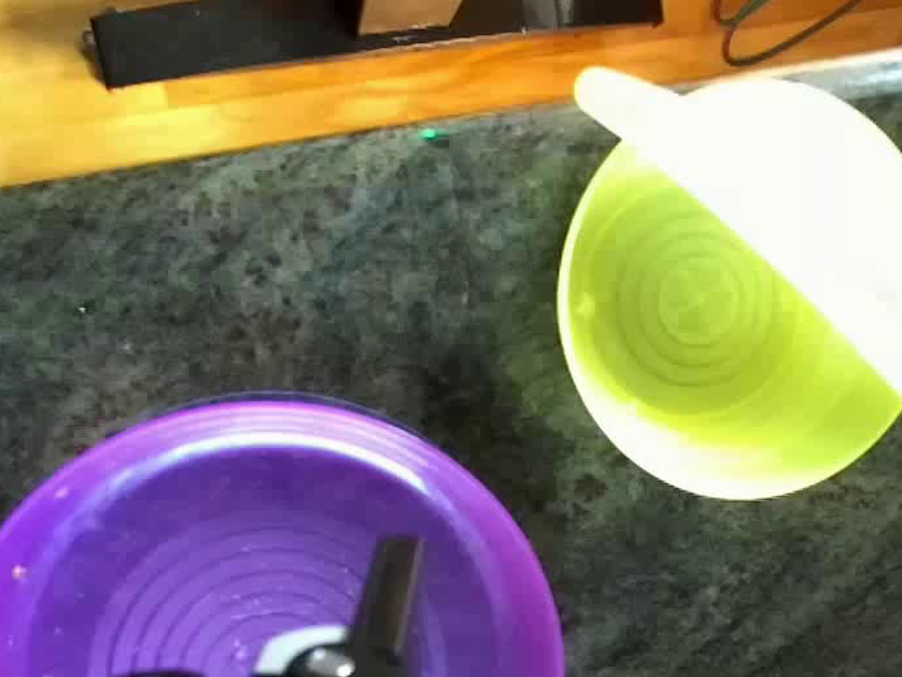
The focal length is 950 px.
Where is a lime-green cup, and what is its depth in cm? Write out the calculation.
Location: (736, 399)
Edges: (567, 240), (826, 477)
Size in the image = √((826 − 567)² + (477 − 240)²) = 351 px
Actual size ≈ 10.9 cm
Depth = focal length × actual size ÷ size in the image = 950 × 10.9 ÷ 351 = 29.5 cm
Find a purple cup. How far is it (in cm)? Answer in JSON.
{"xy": [186, 548], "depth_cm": 29.8}
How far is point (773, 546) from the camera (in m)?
0.344
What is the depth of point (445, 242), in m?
0.304
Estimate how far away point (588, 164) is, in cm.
30.9
